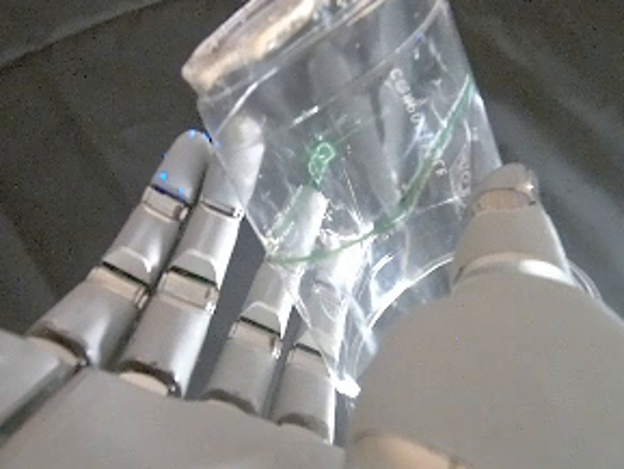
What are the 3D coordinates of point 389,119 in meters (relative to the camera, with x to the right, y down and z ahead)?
(0.015, -0.021, 0.101)

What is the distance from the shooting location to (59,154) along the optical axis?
43.5 cm

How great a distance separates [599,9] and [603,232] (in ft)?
1.06

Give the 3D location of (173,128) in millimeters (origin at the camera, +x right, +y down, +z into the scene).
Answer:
(-139, -95, 482)

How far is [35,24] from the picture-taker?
0.45 m

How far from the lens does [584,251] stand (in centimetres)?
68.5

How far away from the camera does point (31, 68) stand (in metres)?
0.44

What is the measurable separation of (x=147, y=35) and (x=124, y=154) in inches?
4.59

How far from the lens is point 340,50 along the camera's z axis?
9.7 centimetres

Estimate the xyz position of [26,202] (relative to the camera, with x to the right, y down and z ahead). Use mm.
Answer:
(-254, -25, 417)

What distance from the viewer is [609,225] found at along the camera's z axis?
28.15 inches

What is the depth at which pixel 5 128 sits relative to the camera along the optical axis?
0.42 meters

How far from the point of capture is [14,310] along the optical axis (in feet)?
1.29

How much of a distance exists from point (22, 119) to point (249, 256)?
235 millimetres

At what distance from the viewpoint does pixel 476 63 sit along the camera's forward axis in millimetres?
670

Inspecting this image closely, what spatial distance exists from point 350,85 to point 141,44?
45.0 cm
